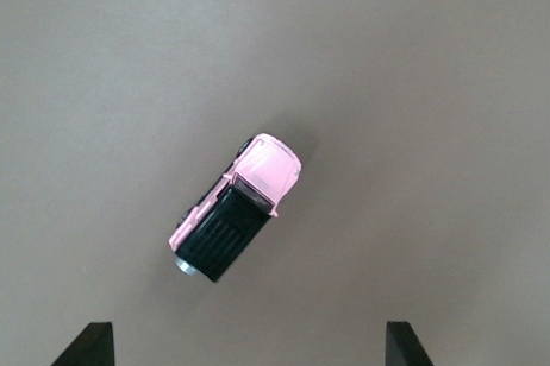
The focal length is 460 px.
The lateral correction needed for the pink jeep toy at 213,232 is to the left.
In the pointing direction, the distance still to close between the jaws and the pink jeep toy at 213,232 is 19.6 centimetres.
